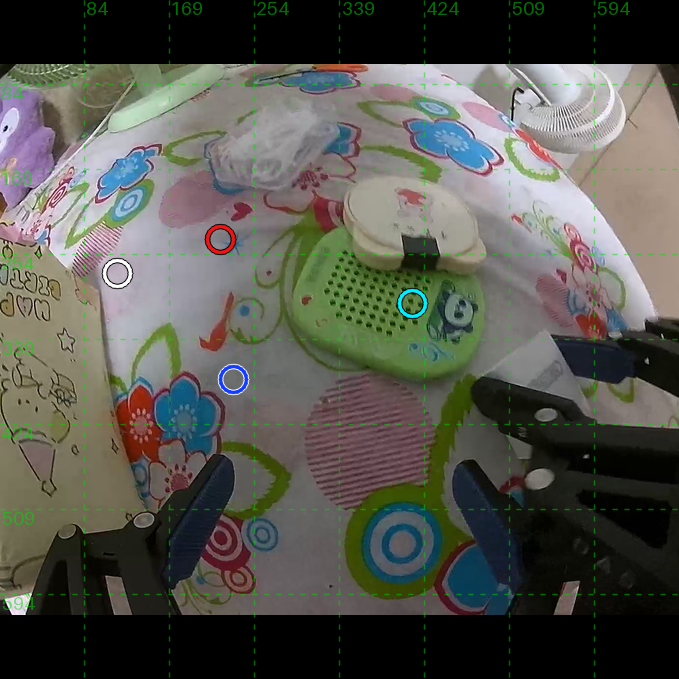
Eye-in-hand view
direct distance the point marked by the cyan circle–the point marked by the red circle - 11 cm
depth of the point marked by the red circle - 16 cm
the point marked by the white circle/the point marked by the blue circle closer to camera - The point marked by the blue circle
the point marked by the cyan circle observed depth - 14 cm
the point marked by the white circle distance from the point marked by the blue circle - 12 cm
